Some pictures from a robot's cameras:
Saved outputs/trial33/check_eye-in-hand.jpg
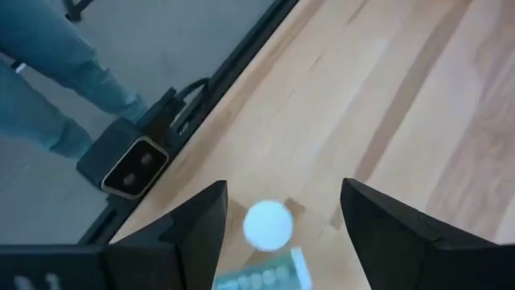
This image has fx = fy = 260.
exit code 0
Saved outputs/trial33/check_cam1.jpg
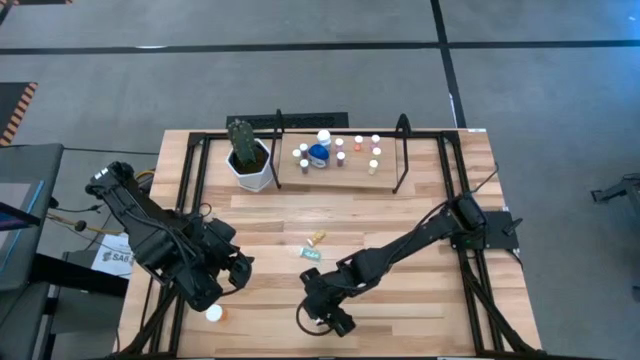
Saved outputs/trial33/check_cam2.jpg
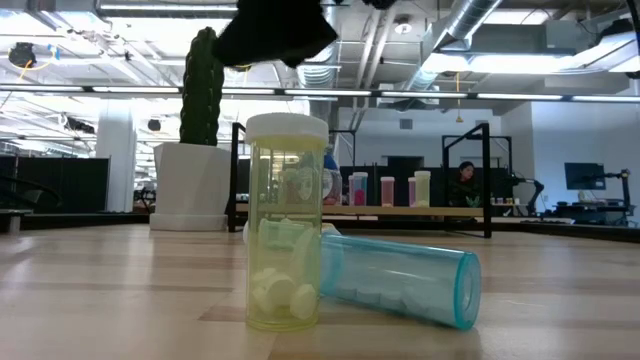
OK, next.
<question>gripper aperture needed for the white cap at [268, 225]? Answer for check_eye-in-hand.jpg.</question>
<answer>2.7 cm.</answer>
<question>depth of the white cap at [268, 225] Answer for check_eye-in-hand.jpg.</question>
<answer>13.9 cm.</answer>
